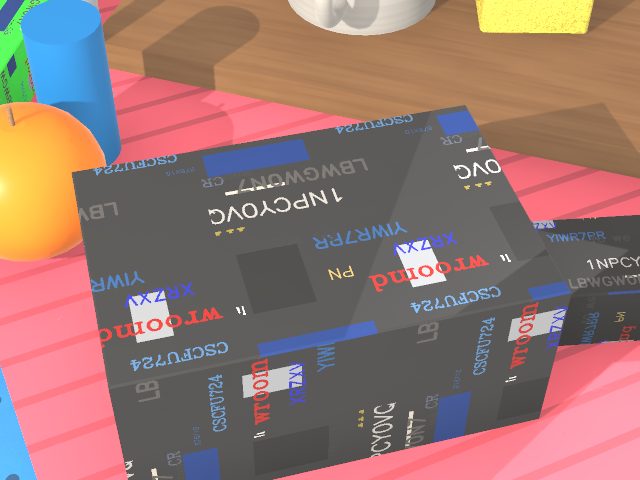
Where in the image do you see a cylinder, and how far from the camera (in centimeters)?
(73, 66), 54.2 centimeters

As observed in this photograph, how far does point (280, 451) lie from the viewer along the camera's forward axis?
0.449 m

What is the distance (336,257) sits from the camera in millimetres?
436

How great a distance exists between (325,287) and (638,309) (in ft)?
0.521

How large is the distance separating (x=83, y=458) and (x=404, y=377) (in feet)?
0.467

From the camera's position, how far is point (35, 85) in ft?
1.836

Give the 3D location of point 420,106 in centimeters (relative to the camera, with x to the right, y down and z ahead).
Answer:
(5.4, -7.2, 60.5)

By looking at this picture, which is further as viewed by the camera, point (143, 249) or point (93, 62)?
point (93, 62)

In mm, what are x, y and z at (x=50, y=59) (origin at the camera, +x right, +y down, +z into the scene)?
(-130, -87, 538)

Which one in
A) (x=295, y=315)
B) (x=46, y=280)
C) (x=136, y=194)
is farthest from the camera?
(x=46, y=280)

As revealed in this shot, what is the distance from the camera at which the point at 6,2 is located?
0.632 metres

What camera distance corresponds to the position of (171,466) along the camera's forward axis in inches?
17.17

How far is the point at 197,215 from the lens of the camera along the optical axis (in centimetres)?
45.1

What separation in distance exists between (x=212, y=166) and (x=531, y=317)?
14.7 cm

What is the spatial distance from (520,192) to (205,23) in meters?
0.213

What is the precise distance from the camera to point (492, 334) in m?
0.430

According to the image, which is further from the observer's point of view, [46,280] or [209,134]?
[209,134]

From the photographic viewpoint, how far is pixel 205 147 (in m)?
0.607
